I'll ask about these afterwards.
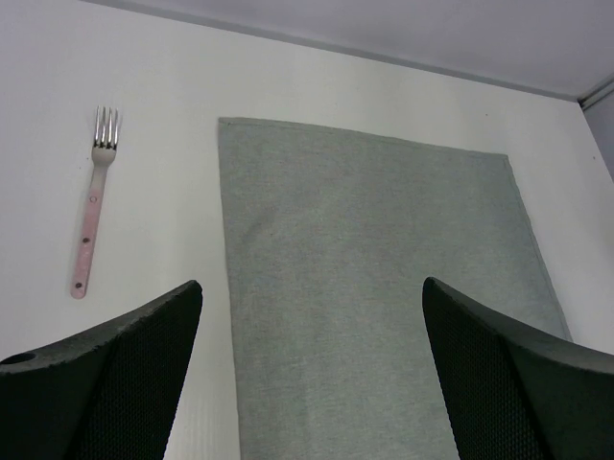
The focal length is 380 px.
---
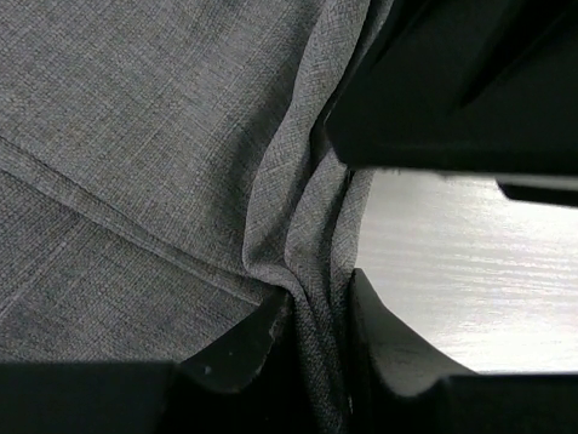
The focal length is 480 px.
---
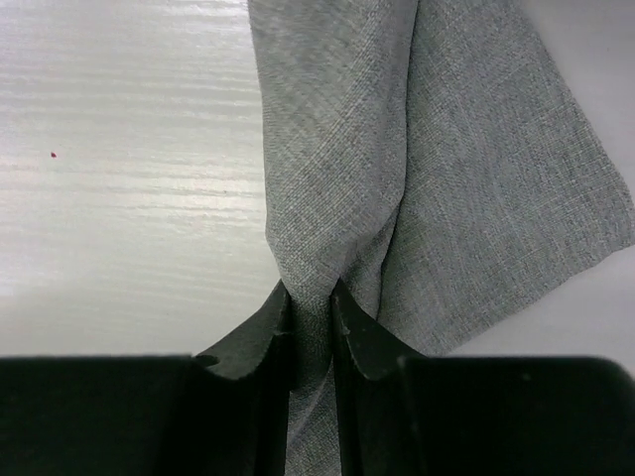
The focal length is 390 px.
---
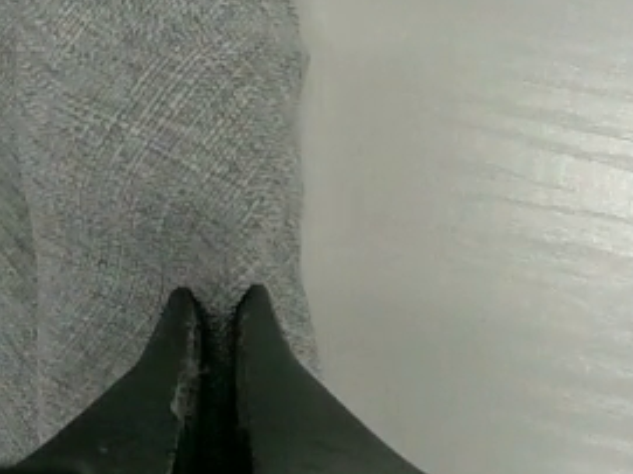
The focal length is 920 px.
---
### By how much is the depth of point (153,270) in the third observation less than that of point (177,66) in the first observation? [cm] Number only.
33.6

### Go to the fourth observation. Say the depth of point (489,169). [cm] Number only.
16.7

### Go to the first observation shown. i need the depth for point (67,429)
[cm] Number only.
6.9

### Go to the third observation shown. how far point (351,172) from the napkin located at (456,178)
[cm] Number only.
5.1

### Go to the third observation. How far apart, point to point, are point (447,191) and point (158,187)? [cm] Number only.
11.3

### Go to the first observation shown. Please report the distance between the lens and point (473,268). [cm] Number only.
54.4

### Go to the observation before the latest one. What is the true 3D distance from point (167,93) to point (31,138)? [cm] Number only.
6.0

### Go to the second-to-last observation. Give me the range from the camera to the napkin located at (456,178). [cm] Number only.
14.6

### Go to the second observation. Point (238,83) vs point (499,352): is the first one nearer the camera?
Yes

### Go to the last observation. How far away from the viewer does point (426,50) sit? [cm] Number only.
17.0

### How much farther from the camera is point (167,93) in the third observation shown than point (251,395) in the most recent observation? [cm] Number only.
4.3

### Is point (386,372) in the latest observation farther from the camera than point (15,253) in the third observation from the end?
Yes

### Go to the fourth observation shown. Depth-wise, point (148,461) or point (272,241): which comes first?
point (148,461)

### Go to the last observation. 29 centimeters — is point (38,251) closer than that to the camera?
Yes

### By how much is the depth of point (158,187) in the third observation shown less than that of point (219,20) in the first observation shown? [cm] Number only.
40.7

